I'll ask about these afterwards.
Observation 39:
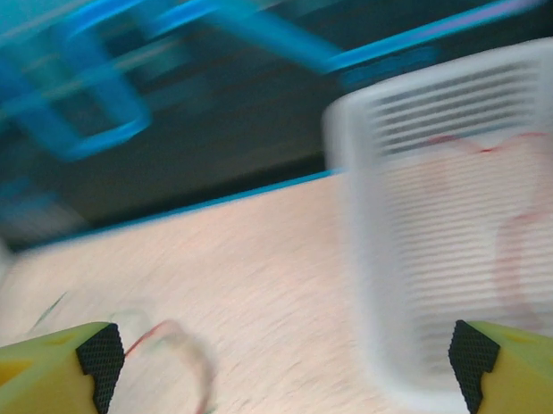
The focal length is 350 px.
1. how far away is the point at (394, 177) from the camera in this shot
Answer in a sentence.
The point at (394, 177) lies at roughly 44.8 centimetres from the camera.
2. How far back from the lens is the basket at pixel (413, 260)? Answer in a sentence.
The range from the camera to the basket at pixel (413, 260) is 37.0 centimetres.
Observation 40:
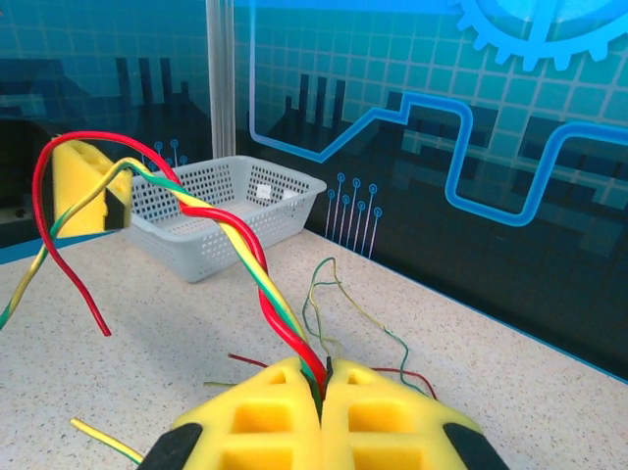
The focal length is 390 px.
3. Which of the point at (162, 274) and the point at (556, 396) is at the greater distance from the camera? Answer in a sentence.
Depth comparison of the point at (162, 274) and the point at (556, 396): the farther is the point at (162, 274).
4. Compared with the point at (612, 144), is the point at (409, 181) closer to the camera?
No
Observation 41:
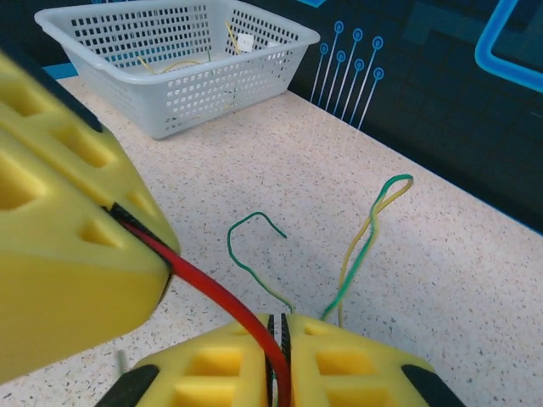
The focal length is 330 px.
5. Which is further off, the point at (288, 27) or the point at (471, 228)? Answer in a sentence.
Comparing how far the point at (288, 27) and the point at (471, 228) are from the camera, the farther is the point at (288, 27).
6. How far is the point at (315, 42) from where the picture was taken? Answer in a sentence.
The photo places the point at (315, 42) at a depth of 56.0 centimetres.
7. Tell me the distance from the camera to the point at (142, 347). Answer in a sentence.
The point at (142, 347) lies at roughly 25.4 centimetres from the camera.
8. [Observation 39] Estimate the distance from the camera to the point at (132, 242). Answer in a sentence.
The photo places the point at (132, 242) at a depth of 55.9 centimetres.
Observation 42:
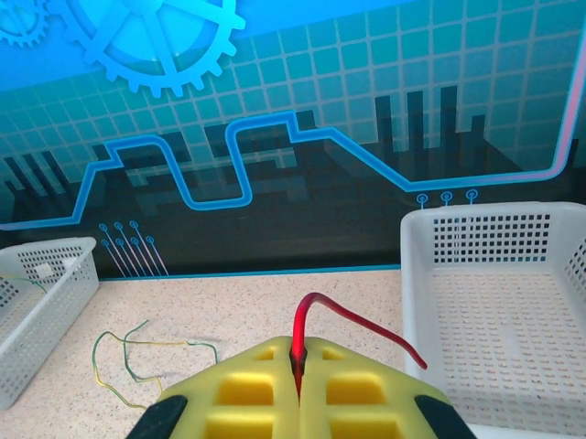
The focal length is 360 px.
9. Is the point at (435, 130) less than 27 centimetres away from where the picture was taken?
No
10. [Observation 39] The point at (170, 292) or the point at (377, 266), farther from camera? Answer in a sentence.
Looking at the point at (170, 292) and the point at (377, 266), the one further back is the point at (170, 292).
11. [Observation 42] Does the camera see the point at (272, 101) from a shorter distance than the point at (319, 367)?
No
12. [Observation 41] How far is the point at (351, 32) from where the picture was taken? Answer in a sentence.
In camera coordinates, the point at (351, 32) has a depth of 50.8 centimetres.
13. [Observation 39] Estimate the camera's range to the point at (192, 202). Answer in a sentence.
The range from the camera to the point at (192, 202) is 58.2 centimetres.
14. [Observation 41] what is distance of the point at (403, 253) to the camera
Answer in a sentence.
Along the camera's viewing axis, the point at (403, 253) is 35.9 centimetres out.
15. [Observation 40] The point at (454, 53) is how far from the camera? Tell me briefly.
The point at (454, 53) is at a depth of 53.2 centimetres.
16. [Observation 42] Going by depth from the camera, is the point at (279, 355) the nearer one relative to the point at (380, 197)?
Yes
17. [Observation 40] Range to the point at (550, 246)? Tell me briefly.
The depth of the point at (550, 246) is 51.9 centimetres.
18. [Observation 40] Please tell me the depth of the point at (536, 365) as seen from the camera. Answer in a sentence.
The distance from the camera to the point at (536, 365) is 49.9 centimetres.
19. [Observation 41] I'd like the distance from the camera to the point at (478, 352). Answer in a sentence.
The camera sees the point at (478, 352) at a depth of 28.7 centimetres.
